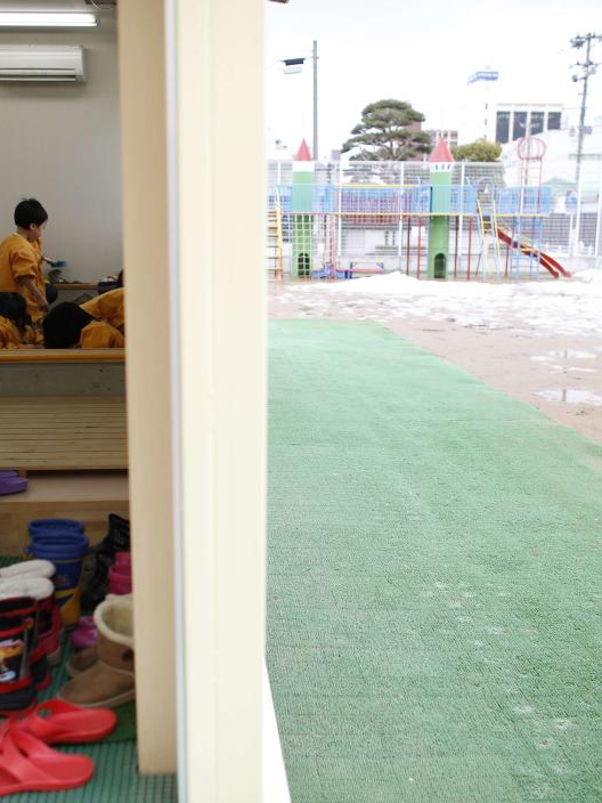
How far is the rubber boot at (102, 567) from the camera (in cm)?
240.4
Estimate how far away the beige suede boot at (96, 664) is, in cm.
190.3
